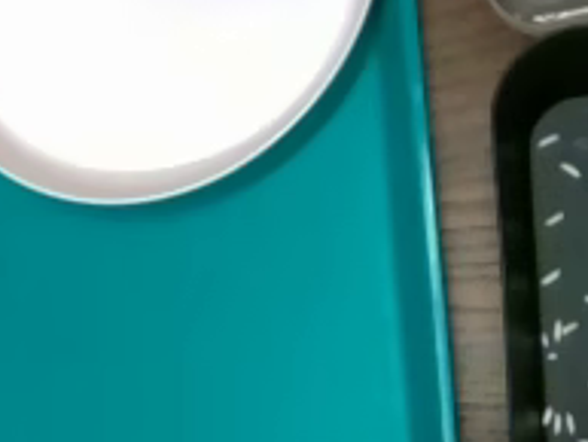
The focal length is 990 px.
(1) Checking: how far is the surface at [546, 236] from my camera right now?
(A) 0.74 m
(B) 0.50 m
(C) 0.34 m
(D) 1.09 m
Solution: C
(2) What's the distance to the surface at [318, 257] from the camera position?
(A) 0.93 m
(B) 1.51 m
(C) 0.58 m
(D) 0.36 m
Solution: D
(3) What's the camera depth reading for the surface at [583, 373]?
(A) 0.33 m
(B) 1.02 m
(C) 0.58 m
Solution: A
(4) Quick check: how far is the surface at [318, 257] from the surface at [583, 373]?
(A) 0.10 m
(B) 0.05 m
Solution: A
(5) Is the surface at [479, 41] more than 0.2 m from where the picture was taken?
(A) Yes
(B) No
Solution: A
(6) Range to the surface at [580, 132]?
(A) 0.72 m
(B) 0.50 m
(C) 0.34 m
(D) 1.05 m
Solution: C
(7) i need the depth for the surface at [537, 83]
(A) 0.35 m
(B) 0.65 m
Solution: A
